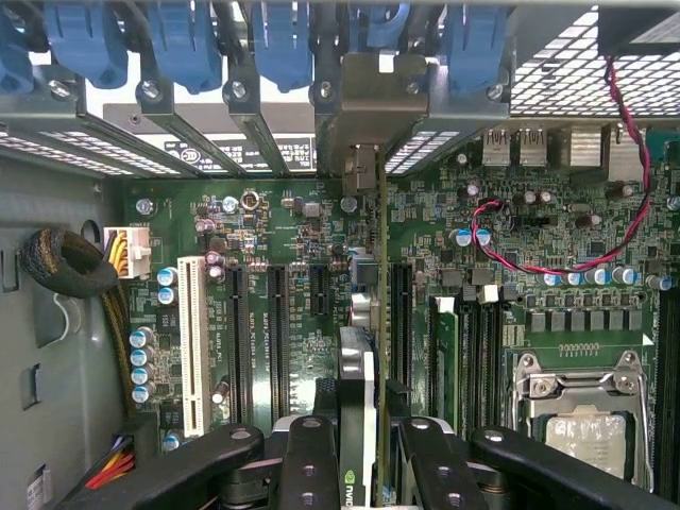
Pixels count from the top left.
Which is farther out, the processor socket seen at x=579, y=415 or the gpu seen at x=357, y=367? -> The processor socket lies farther out.
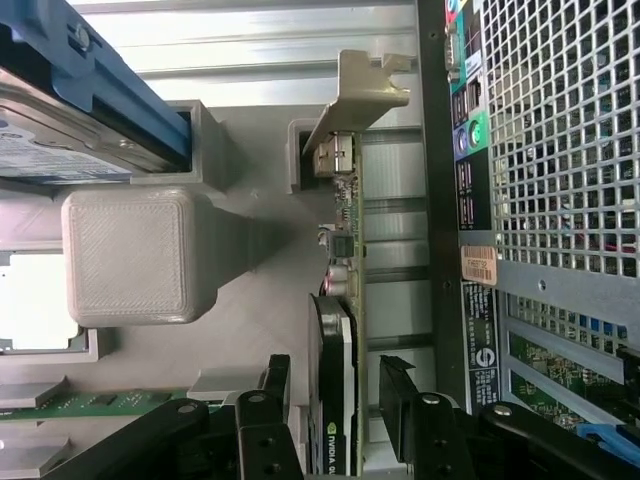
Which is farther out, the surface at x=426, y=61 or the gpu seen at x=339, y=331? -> The surface at x=426, y=61 lies farther out.
